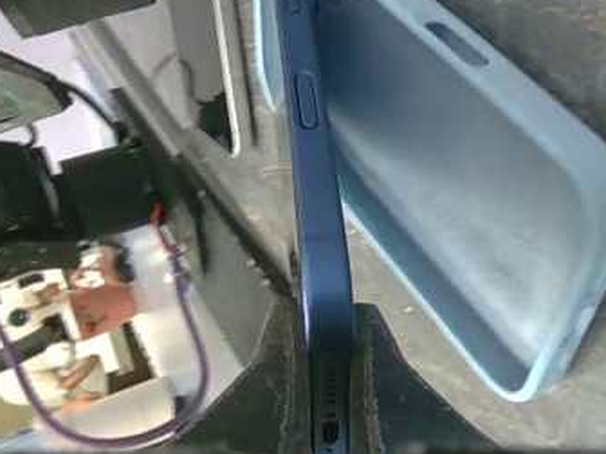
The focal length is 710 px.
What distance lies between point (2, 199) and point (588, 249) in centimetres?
40.9

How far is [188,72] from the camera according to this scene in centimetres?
34.7

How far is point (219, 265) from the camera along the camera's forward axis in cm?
44.7

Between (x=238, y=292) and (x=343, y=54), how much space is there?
23.6 centimetres

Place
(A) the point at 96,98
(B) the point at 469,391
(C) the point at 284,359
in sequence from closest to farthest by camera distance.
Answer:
(C) the point at 284,359, (B) the point at 469,391, (A) the point at 96,98

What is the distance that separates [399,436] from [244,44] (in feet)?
0.77

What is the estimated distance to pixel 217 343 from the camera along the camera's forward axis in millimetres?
538

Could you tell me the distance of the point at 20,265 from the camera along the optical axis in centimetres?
47.2

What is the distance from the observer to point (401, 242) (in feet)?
0.66

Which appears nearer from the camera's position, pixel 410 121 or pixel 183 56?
pixel 410 121

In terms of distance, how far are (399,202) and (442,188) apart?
24mm

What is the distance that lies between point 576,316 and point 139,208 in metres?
0.41

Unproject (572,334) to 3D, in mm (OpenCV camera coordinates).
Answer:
(57, 23, 146)

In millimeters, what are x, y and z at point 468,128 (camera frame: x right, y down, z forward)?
(40, -24, 168)

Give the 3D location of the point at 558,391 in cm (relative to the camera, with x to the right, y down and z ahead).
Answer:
(6.2, 4.0, 16.8)

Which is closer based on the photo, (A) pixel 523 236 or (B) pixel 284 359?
(B) pixel 284 359

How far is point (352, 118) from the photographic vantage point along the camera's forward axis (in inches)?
8.73

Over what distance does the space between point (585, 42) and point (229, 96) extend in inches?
7.72

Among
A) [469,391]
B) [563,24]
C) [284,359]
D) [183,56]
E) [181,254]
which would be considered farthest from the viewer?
[181,254]

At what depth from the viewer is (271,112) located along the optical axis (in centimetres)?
28.8

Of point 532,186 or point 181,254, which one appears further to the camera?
point 181,254

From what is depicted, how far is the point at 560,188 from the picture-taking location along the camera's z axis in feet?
0.48

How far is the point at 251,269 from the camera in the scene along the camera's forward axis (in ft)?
1.27
